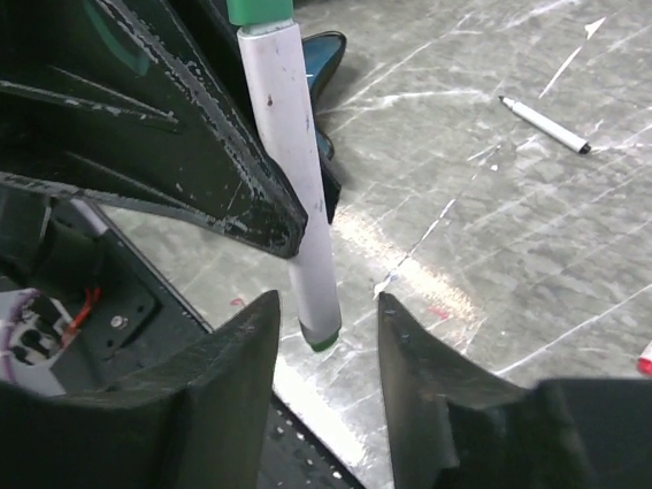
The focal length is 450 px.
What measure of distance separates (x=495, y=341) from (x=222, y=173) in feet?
0.909

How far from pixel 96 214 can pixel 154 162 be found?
16.71 inches

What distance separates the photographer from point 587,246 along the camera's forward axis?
0.326 metres

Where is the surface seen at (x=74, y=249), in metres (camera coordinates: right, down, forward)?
(-0.226, 0.004, 0.411)

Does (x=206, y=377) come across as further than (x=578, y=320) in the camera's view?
No

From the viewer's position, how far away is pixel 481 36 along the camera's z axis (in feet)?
1.380

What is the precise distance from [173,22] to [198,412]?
72 millimetres

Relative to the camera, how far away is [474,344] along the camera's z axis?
1.066 feet

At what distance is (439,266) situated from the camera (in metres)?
0.354

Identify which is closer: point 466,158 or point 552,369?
point 552,369

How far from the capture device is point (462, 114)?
39.6 cm

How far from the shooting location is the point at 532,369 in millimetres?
307

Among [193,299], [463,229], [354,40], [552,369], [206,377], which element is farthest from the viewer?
[354,40]

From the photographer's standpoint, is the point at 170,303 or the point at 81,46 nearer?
the point at 81,46

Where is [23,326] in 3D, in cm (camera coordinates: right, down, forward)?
(-29.7, 8.0, 45.0)

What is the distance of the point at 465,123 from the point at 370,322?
192 mm

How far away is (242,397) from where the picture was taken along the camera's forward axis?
0.310 feet

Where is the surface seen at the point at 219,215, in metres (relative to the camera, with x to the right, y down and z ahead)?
(-0.026, -0.007, 0.110)

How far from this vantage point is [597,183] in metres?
0.340

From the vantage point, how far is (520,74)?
39.4 centimetres

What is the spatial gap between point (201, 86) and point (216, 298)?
0.329 m

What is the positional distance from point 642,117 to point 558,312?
0.174 m

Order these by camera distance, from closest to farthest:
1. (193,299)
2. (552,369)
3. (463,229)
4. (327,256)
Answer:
(327,256) < (552,369) < (463,229) < (193,299)
